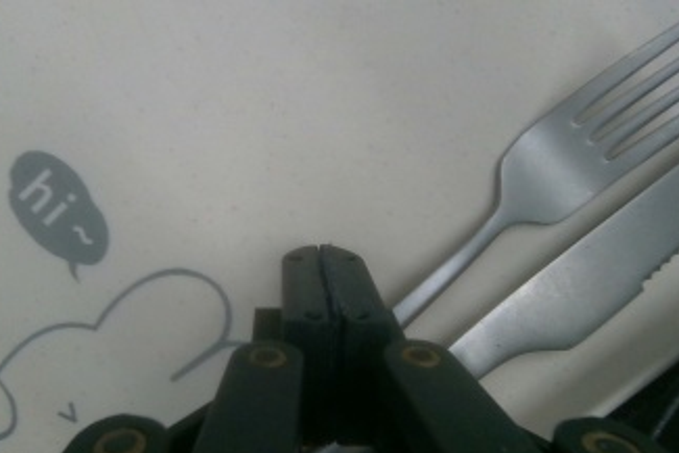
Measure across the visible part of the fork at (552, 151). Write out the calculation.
Actual size ≈ 2.4 cm
Edges: (533, 125), (586, 200)
Apparent size = √((586 - 533)² + (200 - 125)²) = 92 px
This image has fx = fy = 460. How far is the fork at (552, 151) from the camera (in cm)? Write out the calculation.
Distance from the camera = focal length × actual size / apparent size = 460 × 2.4 / 92 = 12.0 cm
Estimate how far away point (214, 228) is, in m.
0.114
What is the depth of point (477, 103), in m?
0.115
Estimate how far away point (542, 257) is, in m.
0.115
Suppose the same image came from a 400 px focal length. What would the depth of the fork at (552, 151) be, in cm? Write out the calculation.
Distance from the camera = focal length × actual size / apparent size = 400 × 2.4 / 92 = 10.4 cm
